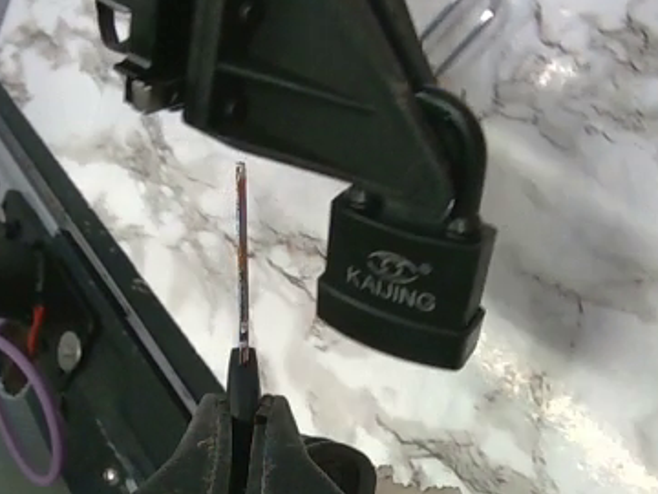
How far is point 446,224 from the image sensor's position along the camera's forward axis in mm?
225

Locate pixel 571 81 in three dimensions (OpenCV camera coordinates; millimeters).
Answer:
(95, -65, 297)

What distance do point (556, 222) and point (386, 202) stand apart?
9.0cm

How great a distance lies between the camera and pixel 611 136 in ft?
0.926

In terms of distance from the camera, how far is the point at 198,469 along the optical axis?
0.098m

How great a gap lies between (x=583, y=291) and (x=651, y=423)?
5.4 cm

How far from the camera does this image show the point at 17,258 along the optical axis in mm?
532

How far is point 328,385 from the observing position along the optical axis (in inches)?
13.91

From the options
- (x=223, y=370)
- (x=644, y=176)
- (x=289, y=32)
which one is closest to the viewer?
(x=289, y=32)

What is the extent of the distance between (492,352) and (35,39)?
518mm

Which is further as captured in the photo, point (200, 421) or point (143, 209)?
point (143, 209)

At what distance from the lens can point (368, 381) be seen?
1.110 ft

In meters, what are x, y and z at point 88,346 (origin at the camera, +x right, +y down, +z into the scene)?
(-0.172, 0.071, 0.499)

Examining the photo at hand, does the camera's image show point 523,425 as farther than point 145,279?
No

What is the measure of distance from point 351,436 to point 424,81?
0.608 feet

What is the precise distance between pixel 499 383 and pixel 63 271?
0.364 metres

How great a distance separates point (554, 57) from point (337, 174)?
12.6cm

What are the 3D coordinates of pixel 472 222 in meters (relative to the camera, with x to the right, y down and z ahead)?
(0.043, -0.007, 0.222)

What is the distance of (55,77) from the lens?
0.598 m

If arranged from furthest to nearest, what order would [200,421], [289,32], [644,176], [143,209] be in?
1. [143,209]
2. [644,176]
3. [289,32]
4. [200,421]

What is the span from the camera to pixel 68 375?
50.4 cm

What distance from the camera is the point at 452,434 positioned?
0.999 feet

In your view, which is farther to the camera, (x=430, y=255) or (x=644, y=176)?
(x=644, y=176)
